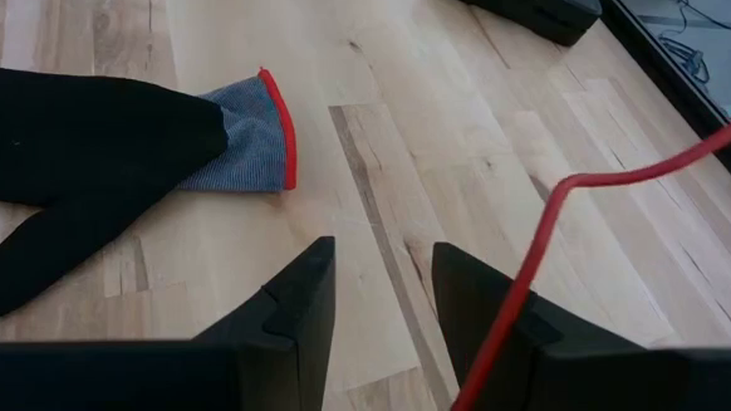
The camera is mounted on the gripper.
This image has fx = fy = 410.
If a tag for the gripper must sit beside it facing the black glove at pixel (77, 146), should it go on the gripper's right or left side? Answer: left
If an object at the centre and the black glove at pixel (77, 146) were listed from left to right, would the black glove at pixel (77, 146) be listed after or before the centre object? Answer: before
